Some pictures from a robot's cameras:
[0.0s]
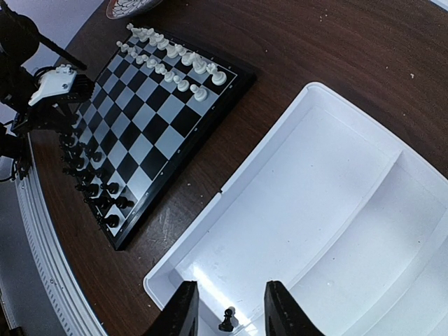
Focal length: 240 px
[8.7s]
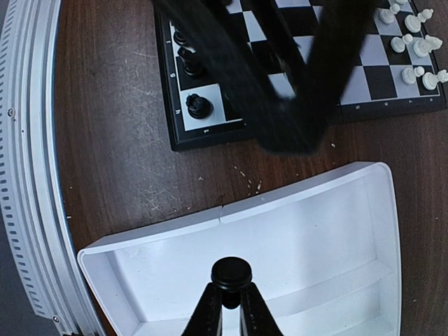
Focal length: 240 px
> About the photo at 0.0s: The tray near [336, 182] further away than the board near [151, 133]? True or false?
False.
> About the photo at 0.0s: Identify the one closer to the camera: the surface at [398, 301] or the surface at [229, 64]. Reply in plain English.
The surface at [398, 301] is nearer.
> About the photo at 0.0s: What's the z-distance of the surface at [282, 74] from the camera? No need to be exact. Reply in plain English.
The surface at [282, 74] sits about 26 cm away.
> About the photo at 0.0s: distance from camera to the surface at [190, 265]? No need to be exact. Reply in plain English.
About 25 cm from the camera.
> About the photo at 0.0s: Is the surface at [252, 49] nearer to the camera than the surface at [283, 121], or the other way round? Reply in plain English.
The surface at [283, 121], I think.
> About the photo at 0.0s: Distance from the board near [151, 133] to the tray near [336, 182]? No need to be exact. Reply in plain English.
About 22 cm apart.
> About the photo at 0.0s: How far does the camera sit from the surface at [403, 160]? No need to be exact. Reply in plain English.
17 cm.
